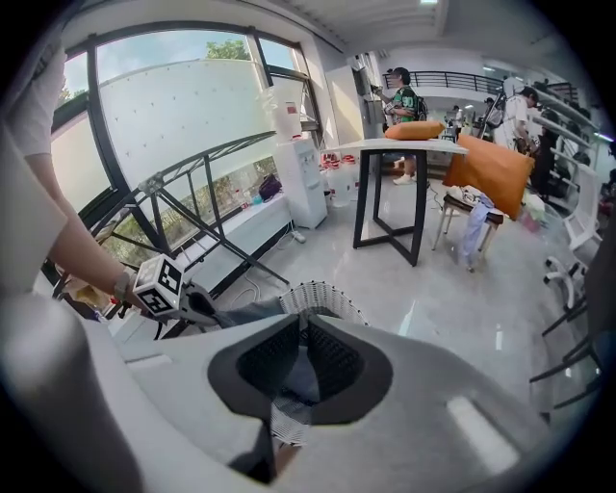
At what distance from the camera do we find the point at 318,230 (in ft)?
4.809

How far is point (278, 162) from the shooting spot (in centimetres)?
120.5

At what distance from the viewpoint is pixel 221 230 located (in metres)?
0.596

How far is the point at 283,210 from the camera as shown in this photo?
4.823ft

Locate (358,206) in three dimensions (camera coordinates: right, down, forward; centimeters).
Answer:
(35.4, -24.2, 92.3)

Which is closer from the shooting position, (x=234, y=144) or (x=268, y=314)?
(x=268, y=314)

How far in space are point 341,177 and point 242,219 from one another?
3.827 ft

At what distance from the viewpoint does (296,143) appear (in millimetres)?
1035

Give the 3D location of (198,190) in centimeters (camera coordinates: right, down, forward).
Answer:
(-93.3, -46.2, 107.1)

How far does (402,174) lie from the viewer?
230.4cm

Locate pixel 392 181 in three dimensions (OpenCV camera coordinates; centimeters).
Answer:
(146.4, -103.6, 213.9)

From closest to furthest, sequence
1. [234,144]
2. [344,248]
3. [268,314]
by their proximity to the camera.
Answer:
[268,314], [234,144], [344,248]

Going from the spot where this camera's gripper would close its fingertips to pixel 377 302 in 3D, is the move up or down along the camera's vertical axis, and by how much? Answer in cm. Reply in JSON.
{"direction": "down", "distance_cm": 28.7}

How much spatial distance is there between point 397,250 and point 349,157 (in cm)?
153.6

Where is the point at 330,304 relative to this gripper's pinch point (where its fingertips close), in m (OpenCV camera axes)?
(0.100, 0.175, 0.403)

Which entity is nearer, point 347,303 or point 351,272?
point 347,303

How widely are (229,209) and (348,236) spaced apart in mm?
1189

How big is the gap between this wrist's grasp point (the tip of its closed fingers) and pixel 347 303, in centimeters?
35.5

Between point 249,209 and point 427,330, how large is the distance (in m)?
1.606

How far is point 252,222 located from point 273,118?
896mm

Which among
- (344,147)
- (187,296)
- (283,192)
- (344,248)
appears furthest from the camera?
(283,192)

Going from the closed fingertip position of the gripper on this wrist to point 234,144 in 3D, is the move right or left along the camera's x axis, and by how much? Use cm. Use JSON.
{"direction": "left", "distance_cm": 29.9}

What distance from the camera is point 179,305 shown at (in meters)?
0.222

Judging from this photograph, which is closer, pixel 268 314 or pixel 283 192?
pixel 268 314

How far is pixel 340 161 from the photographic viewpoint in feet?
5.391

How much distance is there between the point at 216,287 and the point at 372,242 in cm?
129.8

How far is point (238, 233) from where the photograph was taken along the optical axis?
3.702 ft
